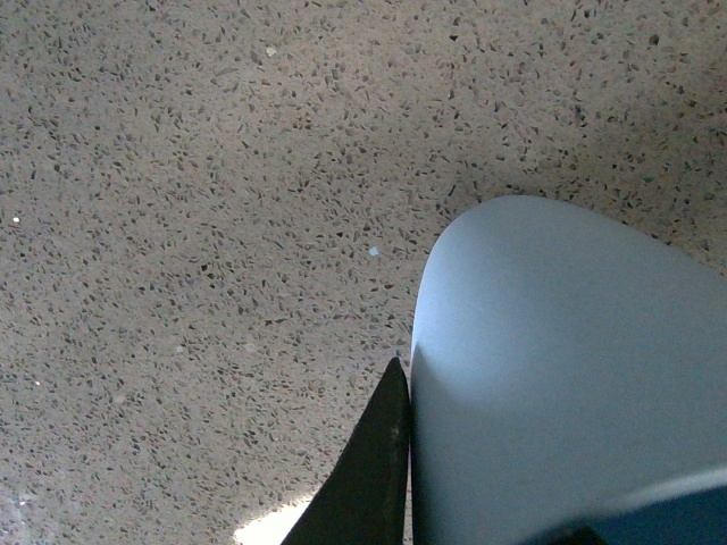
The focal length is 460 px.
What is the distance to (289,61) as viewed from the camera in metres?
0.15

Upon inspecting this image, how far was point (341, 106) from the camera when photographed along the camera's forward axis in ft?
0.51

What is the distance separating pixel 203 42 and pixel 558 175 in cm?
13.0

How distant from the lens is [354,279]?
0.16 metres

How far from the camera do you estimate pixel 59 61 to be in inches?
6.57

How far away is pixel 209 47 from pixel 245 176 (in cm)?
4.7

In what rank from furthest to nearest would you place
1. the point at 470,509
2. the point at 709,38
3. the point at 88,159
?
the point at 88,159 > the point at 709,38 > the point at 470,509

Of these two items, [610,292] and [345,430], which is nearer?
[610,292]

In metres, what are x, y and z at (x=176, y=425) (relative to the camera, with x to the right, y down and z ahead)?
(-0.075, 0.059, 0.182)

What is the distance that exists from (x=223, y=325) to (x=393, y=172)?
8.5 cm

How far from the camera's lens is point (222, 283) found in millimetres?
170

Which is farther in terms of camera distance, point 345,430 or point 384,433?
point 345,430

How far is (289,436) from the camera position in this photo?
17.5cm

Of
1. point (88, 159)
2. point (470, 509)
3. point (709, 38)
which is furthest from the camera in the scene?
point (88, 159)

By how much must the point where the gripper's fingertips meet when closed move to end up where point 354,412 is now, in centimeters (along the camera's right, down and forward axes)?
(-1.2, 2.9, 6.9)

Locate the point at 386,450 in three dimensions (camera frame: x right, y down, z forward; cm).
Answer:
(0.4, 2.7, 7.1)

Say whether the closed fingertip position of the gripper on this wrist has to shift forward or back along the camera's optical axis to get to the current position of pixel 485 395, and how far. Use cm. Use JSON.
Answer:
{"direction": "back", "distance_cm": 3.2}

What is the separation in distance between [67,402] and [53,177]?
0.302 ft

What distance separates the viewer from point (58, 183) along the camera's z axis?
0.570 feet

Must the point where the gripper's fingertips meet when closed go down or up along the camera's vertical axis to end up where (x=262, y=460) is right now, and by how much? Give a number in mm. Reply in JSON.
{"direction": "down", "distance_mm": 50}

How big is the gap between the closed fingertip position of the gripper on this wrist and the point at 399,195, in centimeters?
7.4

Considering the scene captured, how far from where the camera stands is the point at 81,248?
17.6 centimetres

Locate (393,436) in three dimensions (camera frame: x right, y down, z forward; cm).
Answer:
(0.5, 2.6, 7.3)

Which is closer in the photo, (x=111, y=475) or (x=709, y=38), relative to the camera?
(x=709, y=38)

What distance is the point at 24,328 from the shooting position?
0.608 ft

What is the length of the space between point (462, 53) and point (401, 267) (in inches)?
2.87

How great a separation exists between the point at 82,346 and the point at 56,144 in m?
0.08
